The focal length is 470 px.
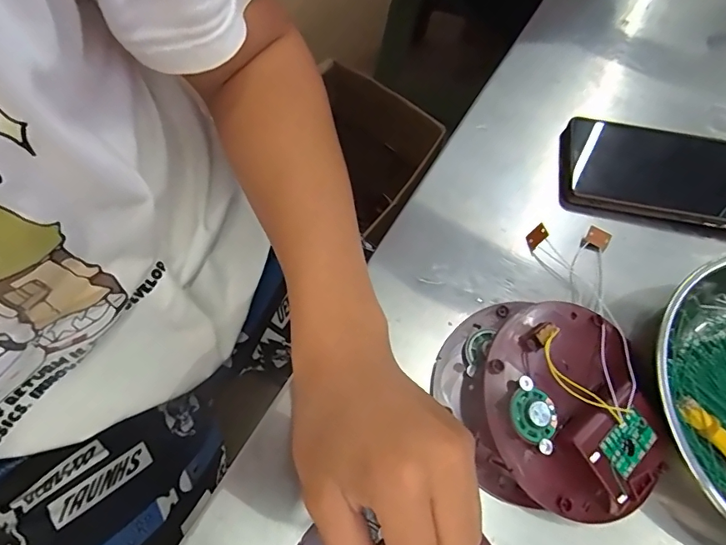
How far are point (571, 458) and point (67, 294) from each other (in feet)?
1.047

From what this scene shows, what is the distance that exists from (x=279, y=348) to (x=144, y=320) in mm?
131

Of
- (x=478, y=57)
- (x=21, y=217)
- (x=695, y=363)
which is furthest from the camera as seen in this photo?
(x=478, y=57)

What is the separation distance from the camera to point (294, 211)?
0.291 m

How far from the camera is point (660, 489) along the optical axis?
30.9cm

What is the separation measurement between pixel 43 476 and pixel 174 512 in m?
0.101

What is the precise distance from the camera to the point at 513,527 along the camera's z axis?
25.9cm

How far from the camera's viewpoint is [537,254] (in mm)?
336

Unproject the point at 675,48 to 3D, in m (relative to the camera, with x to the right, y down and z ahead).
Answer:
(0.405, -0.290, 0.599)

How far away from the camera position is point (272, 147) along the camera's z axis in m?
0.313

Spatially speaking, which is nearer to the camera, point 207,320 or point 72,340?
point 72,340

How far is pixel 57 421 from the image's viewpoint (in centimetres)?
34.6

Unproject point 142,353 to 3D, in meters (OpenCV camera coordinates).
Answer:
(-0.168, 0.062, 0.367)

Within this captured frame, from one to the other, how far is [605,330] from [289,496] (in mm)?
437

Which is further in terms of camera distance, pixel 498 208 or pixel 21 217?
pixel 498 208

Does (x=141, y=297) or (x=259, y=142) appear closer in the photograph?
(x=259, y=142)

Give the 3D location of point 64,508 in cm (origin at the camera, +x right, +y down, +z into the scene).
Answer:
(-22.3, 17.7, 36.1)

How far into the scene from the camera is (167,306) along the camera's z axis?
0.372m

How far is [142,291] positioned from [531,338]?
0.908 feet

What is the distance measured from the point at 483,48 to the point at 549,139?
106.0 cm

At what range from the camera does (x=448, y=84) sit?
151.3 centimetres

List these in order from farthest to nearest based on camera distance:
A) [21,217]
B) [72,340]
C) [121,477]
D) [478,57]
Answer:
[478,57] → [121,477] → [72,340] → [21,217]

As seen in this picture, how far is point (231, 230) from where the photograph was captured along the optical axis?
41.7 centimetres
